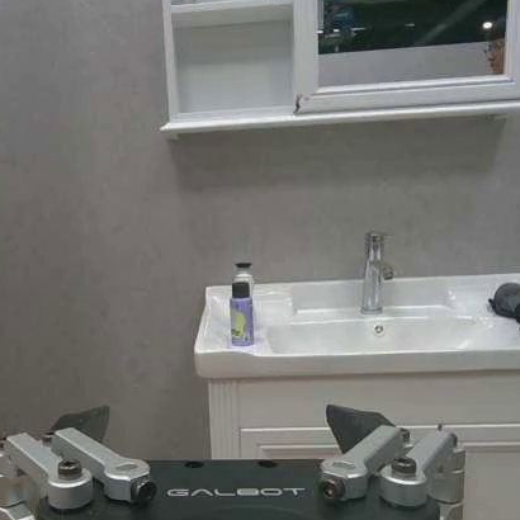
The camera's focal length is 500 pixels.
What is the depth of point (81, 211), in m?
1.258
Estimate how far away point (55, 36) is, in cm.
118.2
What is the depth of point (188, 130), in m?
1.081
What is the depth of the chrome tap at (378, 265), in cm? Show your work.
Actual size ≈ 19.1 cm
Endpoints: (375, 313), (381, 232)
Size in the image = √((381 − 375)² + (313 − 232)²) = 81 px
Distance = focal length × actual size ÷ size in the image = 500 × 19.1 ÷ 81 = 117.9 cm
